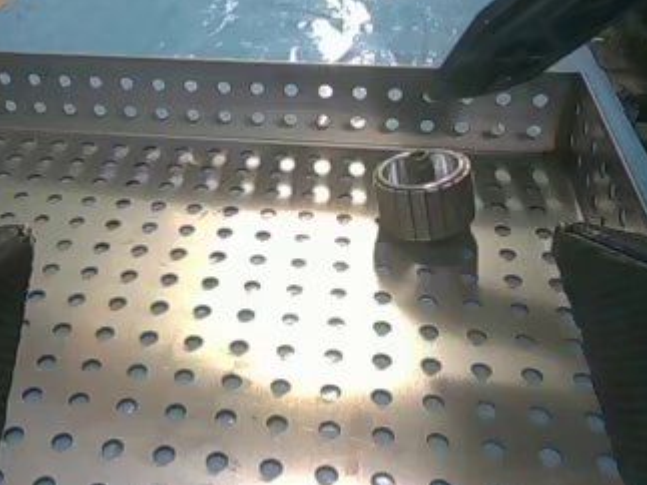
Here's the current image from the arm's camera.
Operator: How far away does the surface at [397, 299] sit from the point where this was shot?
Robot: approx. 27.1 cm
Operator: what depth is the surface at [209, 197] at
Robot: approx. 31.5 cm
Operator: Estimate the camera's range to the surface at [65, 215].
Robot: approx. 30.1 cm
Operator: Which one is less deep in the scene, the surface at [225, 415] or the surface at [559, 159]?
Robot: the surface at [225, 415]
Operator: Please identify which of the surface at [155, 285] and the surface at [145, 77] is nearest the camera.
Robot: the surface at [155, 285]
